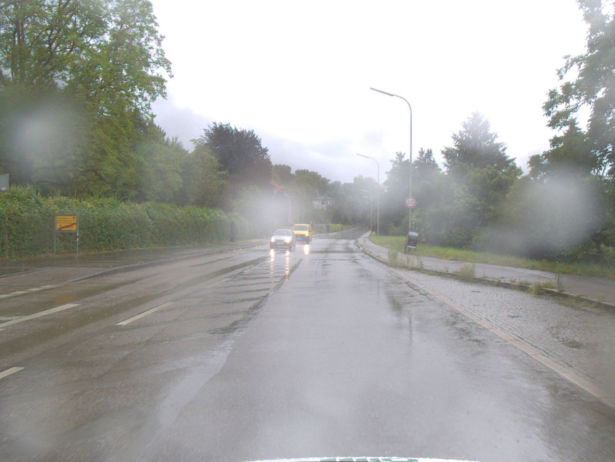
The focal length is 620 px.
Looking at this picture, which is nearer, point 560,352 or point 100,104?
point 560,352

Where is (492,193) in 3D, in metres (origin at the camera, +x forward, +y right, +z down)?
(33.95, 10.25, -1.96)

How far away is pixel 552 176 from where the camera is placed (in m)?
20.9

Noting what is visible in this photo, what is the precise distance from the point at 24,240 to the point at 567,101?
70.0 ft

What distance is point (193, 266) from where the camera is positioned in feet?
73.2

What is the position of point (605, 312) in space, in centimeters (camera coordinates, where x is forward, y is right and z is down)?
(1181, 580, 151)

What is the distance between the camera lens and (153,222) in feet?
121

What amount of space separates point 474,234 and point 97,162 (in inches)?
953

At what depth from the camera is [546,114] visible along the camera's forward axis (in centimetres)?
2280

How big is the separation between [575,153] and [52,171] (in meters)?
38.1

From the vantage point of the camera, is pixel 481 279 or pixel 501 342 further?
pixel 481 279

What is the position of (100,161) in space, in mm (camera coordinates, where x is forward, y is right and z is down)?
(37314, -12227, -3892)

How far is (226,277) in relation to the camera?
18.2 meters

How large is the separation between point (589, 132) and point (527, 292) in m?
7.90

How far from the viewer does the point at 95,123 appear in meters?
41.3

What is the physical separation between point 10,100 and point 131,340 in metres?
33.0

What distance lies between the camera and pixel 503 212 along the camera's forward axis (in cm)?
3120

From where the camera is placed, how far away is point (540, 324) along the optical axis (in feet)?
32.9

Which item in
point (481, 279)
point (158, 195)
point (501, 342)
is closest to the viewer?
point (501, 342)

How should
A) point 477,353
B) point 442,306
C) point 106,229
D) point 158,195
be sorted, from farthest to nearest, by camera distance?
point 158,195 > point 106,229 > point 442,306 > point 477,353

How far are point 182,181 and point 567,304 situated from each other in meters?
32.4

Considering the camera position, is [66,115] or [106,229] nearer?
[106,229]

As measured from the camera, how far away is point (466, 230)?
37.0m
